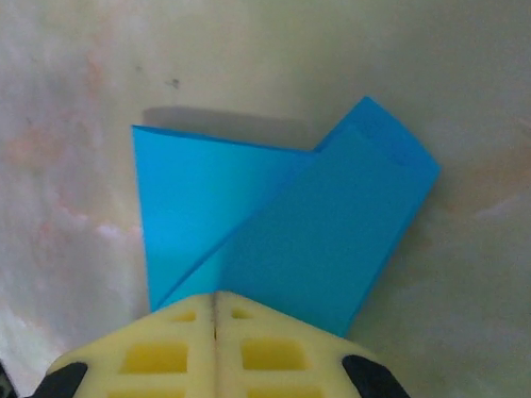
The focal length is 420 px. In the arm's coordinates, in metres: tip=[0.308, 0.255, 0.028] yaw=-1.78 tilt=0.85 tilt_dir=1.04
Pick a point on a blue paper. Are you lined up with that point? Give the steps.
Blue paper: at (294, 230)
Going straight down, the gripper lands at: (259, 287)
Gap right in the picture ~ 0.015 m
Gap up in the picture ~ 0.022 m
Picture right, in the arm's axes = (cos(yaw), sin(yaw)) = (cos(-1.78), sin(-1.78)) = (-0.208, -0.978)
Picture up, in the arm's axes = (-sin(yaw), cos(yaw)) = (0.978, -0.208)
Move = gap right * picture right + gap up * picture up = 0.015 * (-0.208, -0.978) + 0.022 * (0.978, -0.208) = (0.018, -0.019) m
New position = tip + move = (0.308, 0.255) + (0.018, -0.019) = (0.326, 0.236) m
Distance to move = sqrt(0.018**2 + (-0.019)**2) = 0.026 m
Lined up (within 0.02 m)? 0.026 >= 0.02, so no
